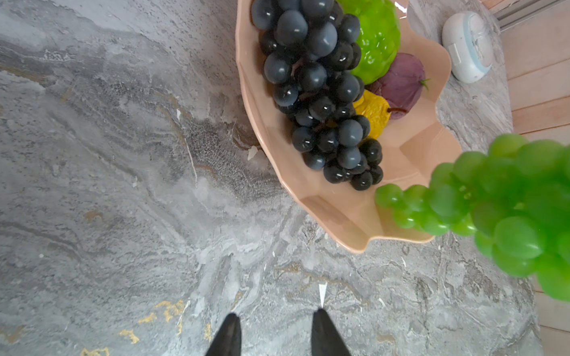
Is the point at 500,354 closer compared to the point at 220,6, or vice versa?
the point at 220,6

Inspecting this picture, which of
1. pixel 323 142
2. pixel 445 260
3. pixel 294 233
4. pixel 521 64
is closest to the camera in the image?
pixel 323 142

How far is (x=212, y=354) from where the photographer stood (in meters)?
0.074

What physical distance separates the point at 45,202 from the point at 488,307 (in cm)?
54.7

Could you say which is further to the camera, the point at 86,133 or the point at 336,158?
the point at 336,158

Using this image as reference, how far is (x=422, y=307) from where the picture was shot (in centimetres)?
32.7

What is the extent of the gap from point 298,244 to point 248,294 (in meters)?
0.057

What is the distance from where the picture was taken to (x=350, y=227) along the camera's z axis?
197 millimetres

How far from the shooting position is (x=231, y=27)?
222 mm

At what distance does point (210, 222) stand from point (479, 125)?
50.7 cm

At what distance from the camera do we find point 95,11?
0.167 metres

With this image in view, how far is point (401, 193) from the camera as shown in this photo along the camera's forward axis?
219 mm

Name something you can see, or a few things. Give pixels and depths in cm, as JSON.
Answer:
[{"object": "marbled worktop", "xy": [64, 173], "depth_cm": 15.0}]

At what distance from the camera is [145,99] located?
0.584ft

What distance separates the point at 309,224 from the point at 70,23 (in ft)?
0.711

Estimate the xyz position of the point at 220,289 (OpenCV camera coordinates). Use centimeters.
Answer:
(-4.6, 7.4, 19.4)

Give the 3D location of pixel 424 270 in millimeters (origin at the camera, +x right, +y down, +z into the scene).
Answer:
(170, 105, 339)

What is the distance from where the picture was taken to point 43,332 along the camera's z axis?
5.43 inches
